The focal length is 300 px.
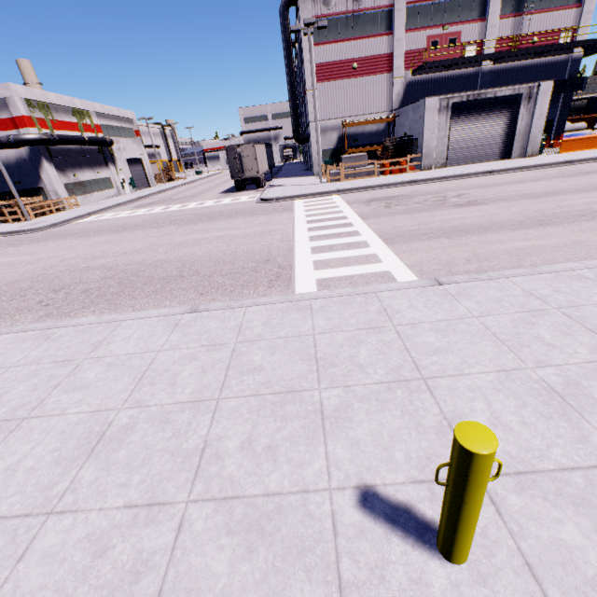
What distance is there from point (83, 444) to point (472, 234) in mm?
10453

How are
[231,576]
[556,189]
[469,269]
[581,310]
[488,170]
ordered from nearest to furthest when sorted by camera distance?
[231,576]
[581,310]
[469,269]
[556,189]
[488,170]

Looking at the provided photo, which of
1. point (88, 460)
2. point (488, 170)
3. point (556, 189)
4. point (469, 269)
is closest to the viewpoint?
point (88, 460)

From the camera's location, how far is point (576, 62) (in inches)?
1066

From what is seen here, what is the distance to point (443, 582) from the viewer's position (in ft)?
6.66

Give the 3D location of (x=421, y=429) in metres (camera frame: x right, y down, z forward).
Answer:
(1.27, 1.36, 3.09)

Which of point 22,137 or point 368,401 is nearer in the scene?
point 368,401

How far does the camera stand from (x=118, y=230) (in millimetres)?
17375

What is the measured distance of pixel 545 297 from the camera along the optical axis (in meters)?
5.07

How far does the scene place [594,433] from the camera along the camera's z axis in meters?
2.84

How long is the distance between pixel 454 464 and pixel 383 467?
122cm

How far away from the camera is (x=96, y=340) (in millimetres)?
5594

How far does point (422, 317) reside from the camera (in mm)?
4961

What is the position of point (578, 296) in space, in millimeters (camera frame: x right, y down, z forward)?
(4673, -39, 4977)

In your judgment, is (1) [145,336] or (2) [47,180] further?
(2) [47,180]

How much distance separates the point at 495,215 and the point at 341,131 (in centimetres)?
2317

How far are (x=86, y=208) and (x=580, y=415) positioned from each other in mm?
36727

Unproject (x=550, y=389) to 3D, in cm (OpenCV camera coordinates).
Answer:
(283, 102, 335)

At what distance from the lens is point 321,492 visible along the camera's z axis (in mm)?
2654

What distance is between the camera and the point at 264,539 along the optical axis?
2.38 meters

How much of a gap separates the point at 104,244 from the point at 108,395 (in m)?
12.9

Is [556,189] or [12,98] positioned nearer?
[556,189]

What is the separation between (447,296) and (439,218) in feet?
23.3
